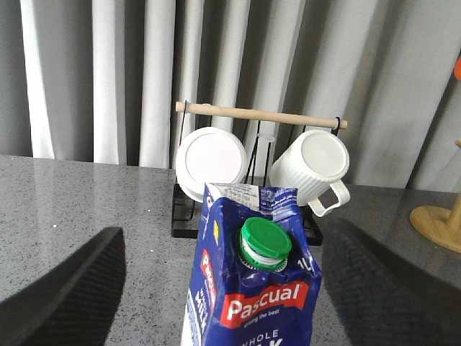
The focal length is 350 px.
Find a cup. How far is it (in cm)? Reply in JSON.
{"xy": [312, 166], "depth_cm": 44.9}
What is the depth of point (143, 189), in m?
0.61
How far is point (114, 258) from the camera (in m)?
0.10
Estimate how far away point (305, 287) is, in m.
0.20
